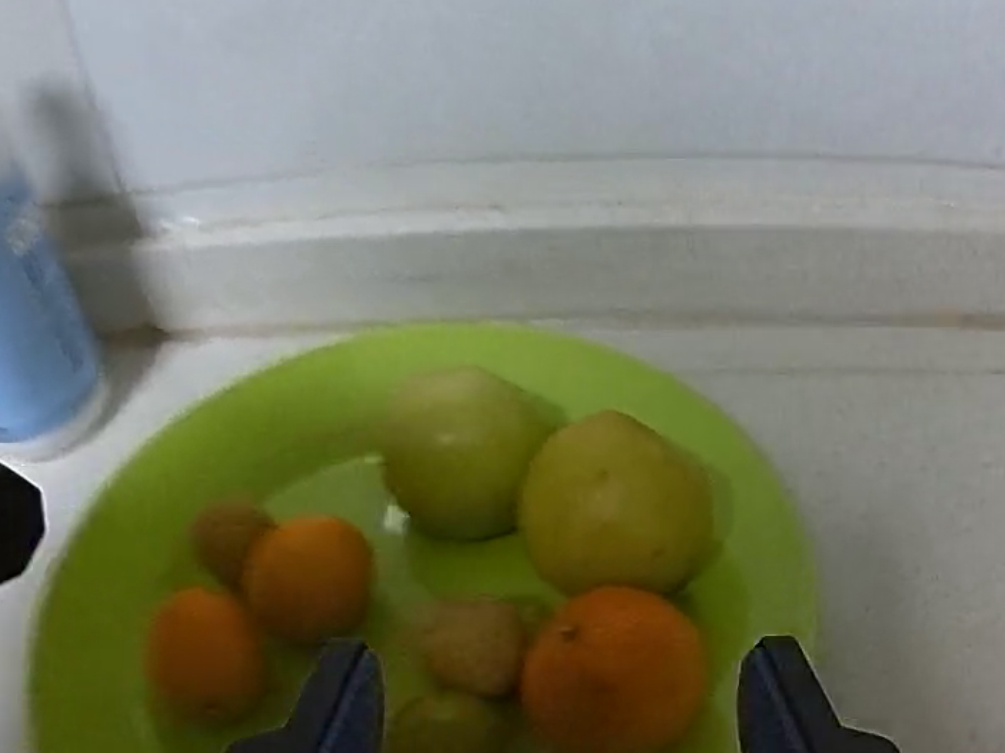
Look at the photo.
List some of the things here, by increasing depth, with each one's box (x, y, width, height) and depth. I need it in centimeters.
1. orange fruit: [146, 587, 121, 137]; 20.5 cm
2. small brown fruit: [415, 599, 117, 100]; 20.6 cm
3. small green fruit: [519, 412, 196, 184]; 21.2 cm
4. orange fruit: [242, 514, 131, 132]; 22.0 cm
5. small brown fruit: [190, 502, 84, 90]; 23.8 cm
6. small green fruit: [379, 367, 174, 175]; 23.9 cm

